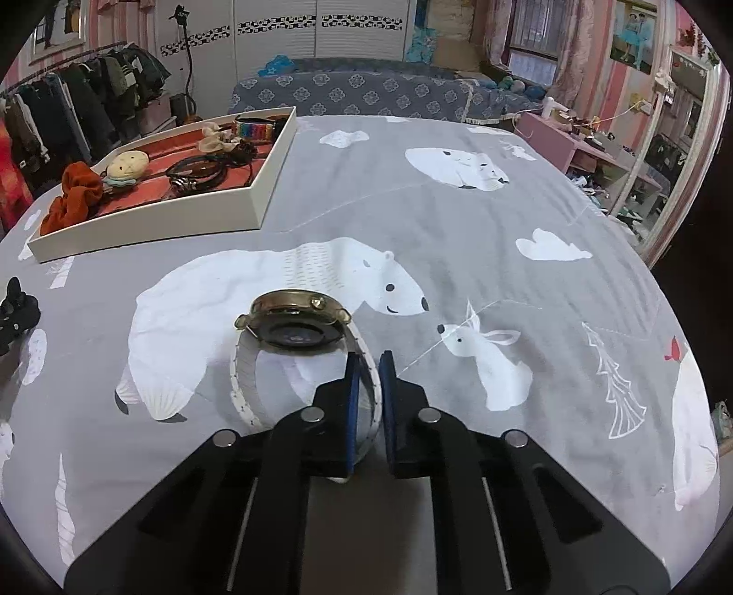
- What distance separates the point at x=272, y=123 from the camera? (Unit: cm) Reply in plain English.
- It's 28.7cm away.
- What's the camera's distance to the point at x=414, y=80? (Unit: cm) Reply in plain English.
- It's 119.3cm away.
- Which of the point at x=234, y=283 and the point at x=297, y=317 is at the greater distance from the camera? Reply in plain English.
- The point at x=234, y=283, it's more distant.
- Along the viewing direction, how far away is the point at x=558, y=429? (Unit: cm) Reply in plain English.
- About 10.3cm.
- Along the viewing direction, how far away is the point at x=463, y=332? (Unit: cm) Reply in plain English.
- Depth: 14.0cm.
- what depth is the point at x=353, y=65 at
(Unit: cm) Reply in plain English.
- Roughly 230.6cm from the viewpoint.
